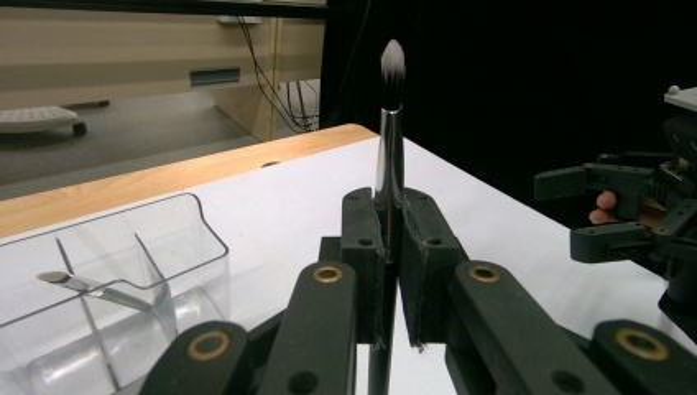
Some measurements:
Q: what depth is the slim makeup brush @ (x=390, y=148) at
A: 9.3 cm
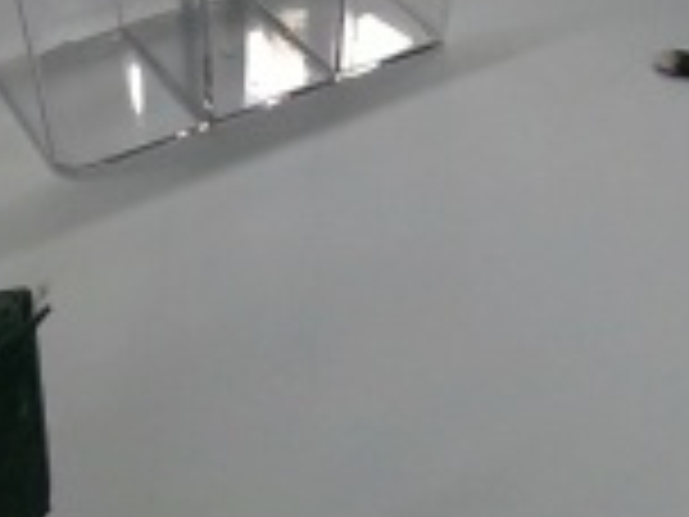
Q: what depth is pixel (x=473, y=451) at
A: 20.3 cm
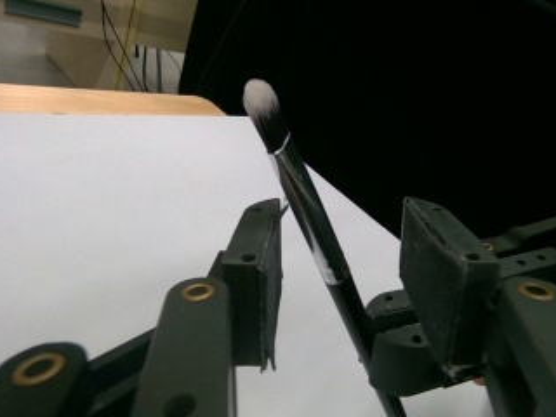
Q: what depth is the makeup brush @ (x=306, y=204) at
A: 8.8 cm
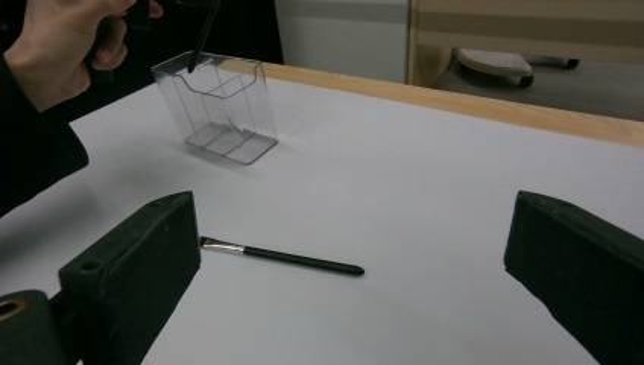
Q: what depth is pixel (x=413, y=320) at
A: 22.0 cm
